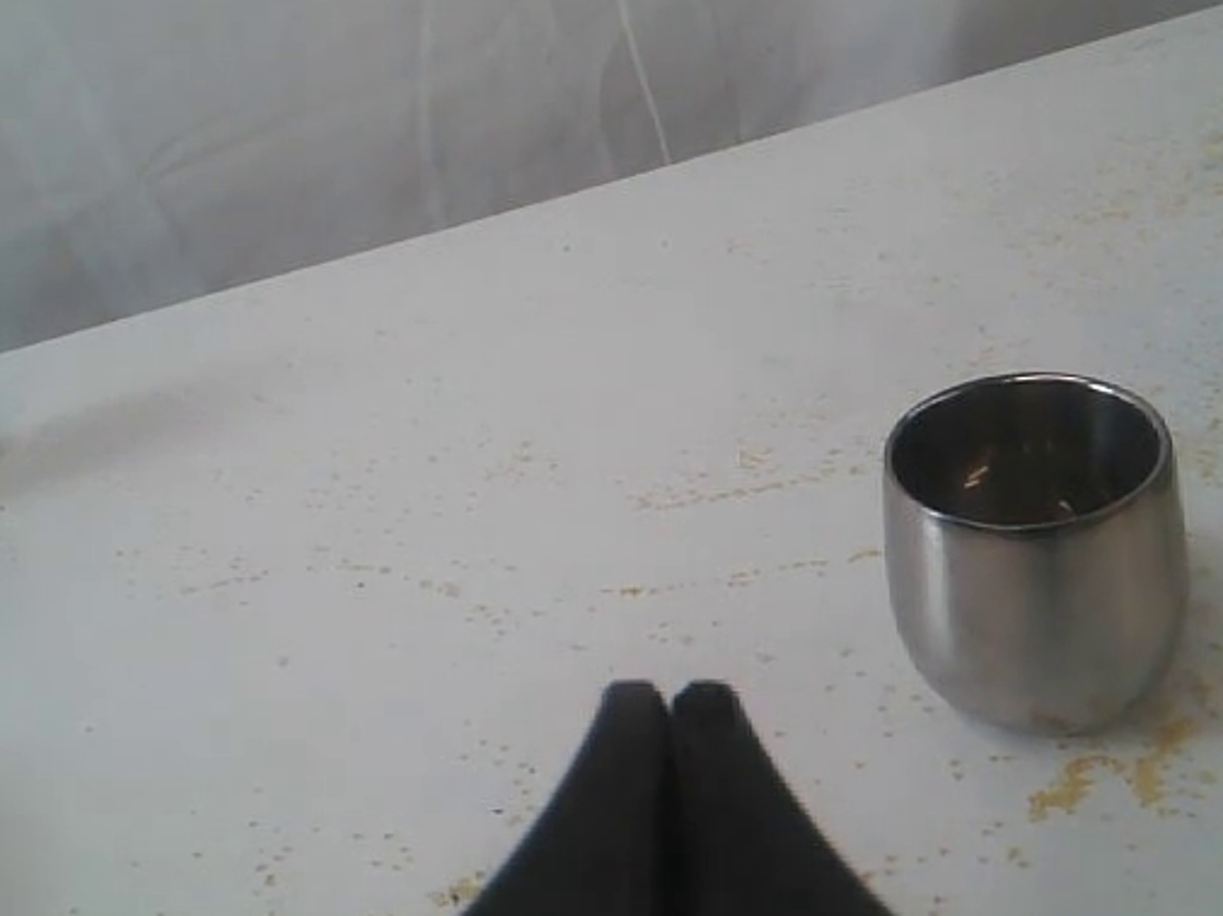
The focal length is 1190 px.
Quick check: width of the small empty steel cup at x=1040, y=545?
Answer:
approximately 7.1 centimeters
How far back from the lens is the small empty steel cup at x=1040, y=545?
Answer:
approximately 27.2 centimeters
